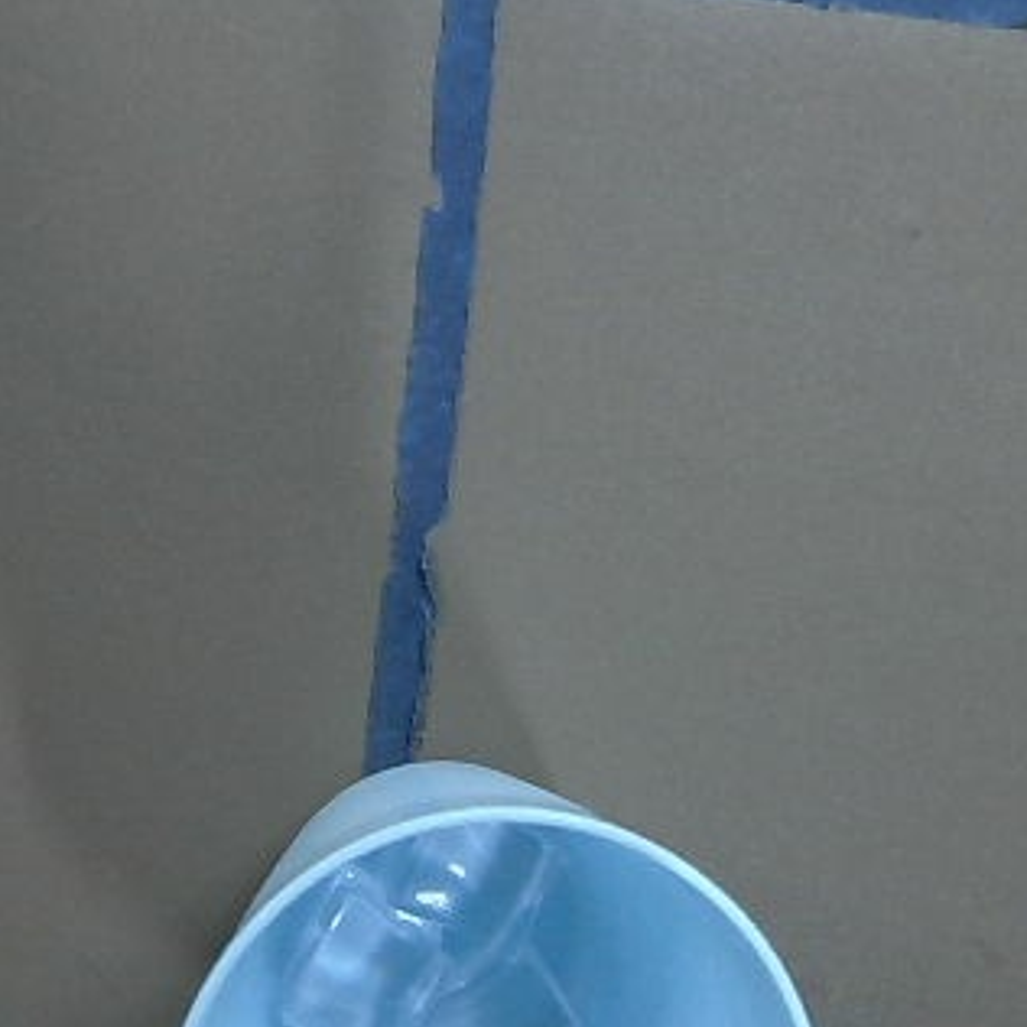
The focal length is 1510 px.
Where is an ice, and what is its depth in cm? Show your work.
Position in the image: (365, 970)
Endpoints: (302, 937), (423, 1001)
Size in pixels = sqrt((423 - 302)^2 + (1001 - 937)^2) = 137 px
Physical size: about 2.3 cm
Distance from the camera = focal length * physical size / size in pixels = 1510 * 2.3 / 137 = 25.4 cm
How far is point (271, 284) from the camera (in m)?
0.26
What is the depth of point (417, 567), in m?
0.26
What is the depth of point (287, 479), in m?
0.26
